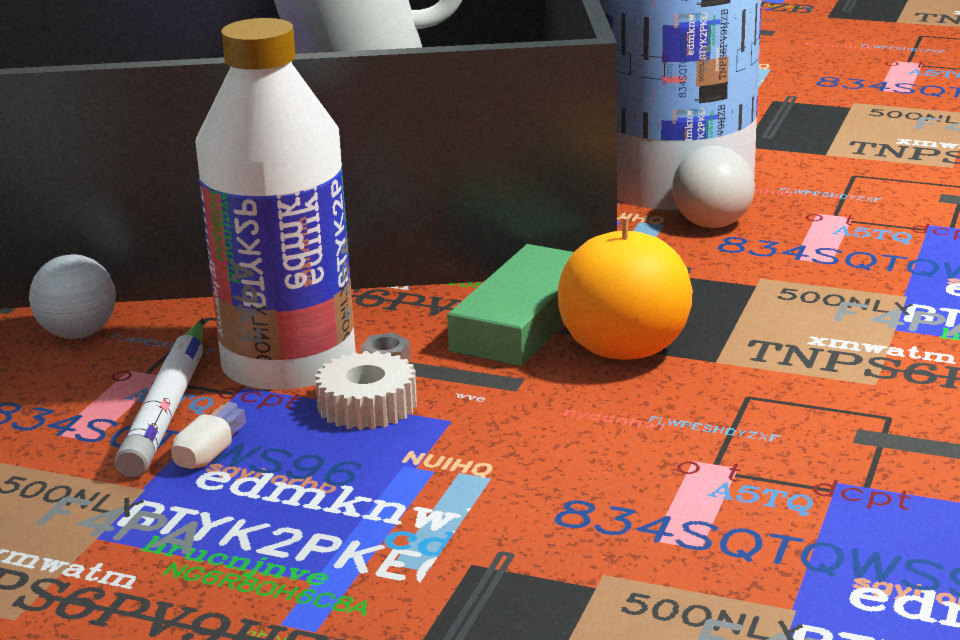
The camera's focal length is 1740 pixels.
1. Judging from the image, how far is the surface at (393, 503) from the ball at (713, 186)? Answer in millimetres.
290 millimetres
2. Looking at this photo, would you say the gear at (366, 390) is nearer to the camera than the ball at (713, 186)?
yes
3. how far is the bottle at (274, 215) from the box at (511, 308) in real life
Answer in millimetres.
123 millimetres
